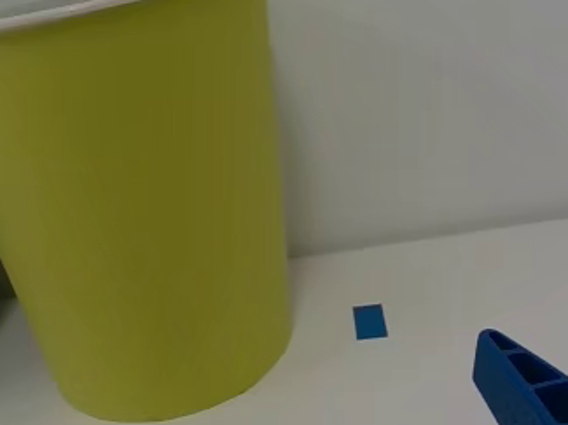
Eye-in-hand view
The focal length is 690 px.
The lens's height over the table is 248 millimetres.
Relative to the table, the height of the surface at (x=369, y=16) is 176 millimetres.
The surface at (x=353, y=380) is 0 millimetres above the table.
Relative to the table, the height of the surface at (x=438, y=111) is 99 millimetres.
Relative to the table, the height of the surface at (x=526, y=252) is 0 millimetres.
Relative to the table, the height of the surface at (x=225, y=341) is 38 millimetres.
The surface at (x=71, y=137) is 173 millimetres above the table.
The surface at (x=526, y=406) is 161 millimetres above the table.
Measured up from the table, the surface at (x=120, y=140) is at 166 millimetres.
